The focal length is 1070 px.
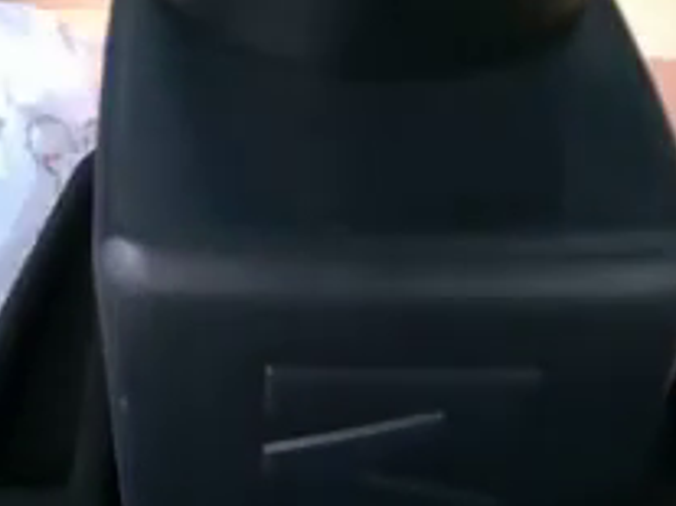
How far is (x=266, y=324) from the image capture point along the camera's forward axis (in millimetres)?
62

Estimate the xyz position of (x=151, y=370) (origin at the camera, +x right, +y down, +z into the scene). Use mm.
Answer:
(-11, 7, 64)

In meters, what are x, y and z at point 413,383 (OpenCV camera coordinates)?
(0.004, 0.008, 0.066)

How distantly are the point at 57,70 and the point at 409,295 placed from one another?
623 mm

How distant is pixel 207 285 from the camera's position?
0.06m

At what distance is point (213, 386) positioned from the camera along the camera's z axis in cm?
6.5

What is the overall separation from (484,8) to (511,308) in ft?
0.06

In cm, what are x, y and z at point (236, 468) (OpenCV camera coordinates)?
(-0.7, 1.4, 7.0)

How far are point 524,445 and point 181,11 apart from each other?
1.44 inches

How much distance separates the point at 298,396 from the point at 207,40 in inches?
0.95

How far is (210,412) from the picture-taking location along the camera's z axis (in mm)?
66

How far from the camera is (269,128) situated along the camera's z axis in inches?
2.59

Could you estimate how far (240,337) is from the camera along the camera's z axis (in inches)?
2.44

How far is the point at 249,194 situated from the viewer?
0.204 ft

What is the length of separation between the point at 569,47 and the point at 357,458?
3.1cm

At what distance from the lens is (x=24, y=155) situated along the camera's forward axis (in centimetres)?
52.9

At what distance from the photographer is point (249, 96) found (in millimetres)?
68
